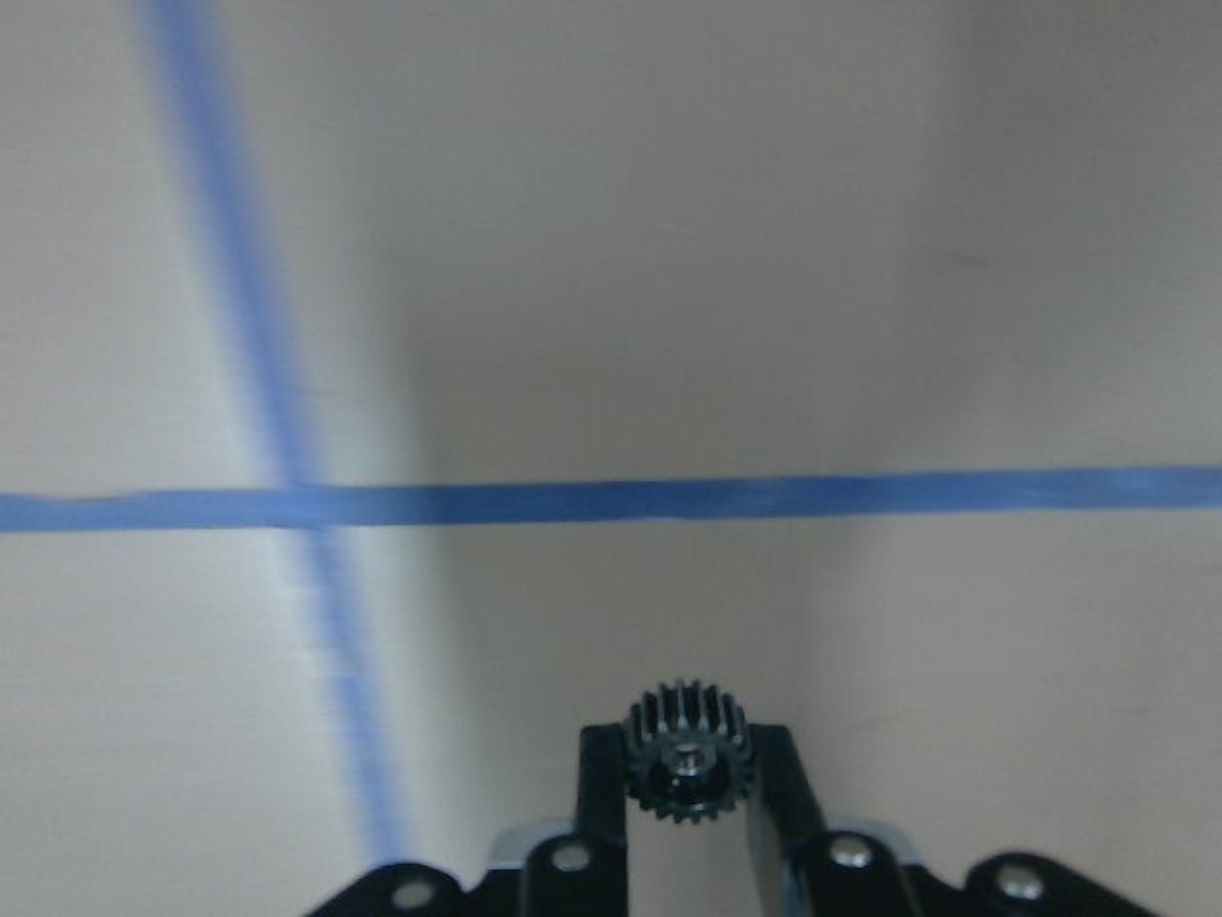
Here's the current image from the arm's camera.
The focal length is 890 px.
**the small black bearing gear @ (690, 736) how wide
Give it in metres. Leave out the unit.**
0.019

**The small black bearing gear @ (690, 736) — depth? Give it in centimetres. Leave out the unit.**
14.3

